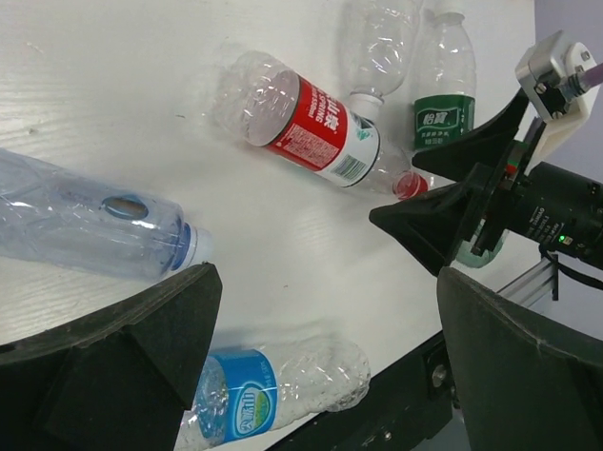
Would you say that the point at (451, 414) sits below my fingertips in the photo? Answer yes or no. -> yes
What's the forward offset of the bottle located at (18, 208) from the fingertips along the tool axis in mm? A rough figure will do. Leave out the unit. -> 56
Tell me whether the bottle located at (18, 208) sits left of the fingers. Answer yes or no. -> yes
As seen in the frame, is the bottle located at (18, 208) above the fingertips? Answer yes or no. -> yes
